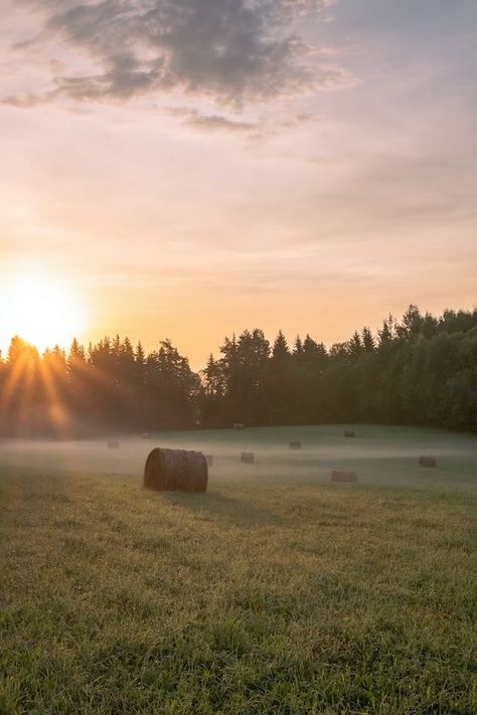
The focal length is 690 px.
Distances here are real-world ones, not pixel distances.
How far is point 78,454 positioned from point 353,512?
1193 inches

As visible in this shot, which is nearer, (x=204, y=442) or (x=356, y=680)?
(x=356, y=680)

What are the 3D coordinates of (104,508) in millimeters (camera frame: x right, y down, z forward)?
(-2980, 3348, 15211)

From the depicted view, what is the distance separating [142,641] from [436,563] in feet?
16.7

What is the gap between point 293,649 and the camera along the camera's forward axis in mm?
6387

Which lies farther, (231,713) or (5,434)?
(5,434)

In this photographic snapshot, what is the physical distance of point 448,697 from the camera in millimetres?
5617

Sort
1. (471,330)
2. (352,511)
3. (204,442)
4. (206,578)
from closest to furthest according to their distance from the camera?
(206,578)
(352,511)
(204,442)
(471,330)

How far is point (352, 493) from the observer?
19.0 m

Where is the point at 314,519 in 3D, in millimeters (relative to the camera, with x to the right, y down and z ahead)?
(1567, 3341, 14141)

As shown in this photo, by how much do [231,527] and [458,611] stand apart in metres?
5.96

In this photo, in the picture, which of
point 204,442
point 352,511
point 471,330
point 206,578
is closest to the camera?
point 206,578

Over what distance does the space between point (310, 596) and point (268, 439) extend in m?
53.4

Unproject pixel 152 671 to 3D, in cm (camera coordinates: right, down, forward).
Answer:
(-74, 271, 591)

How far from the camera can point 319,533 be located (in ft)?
40.5

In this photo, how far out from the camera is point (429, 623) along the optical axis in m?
7.18

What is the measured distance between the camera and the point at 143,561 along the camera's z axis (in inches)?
382

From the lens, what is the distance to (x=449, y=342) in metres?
66.9

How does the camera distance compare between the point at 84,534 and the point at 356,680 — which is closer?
the point at 356,680

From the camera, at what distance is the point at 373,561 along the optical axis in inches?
395

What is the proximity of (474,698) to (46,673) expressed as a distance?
3.58 m

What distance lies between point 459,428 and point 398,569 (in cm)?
5811

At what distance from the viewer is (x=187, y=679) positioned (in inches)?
230
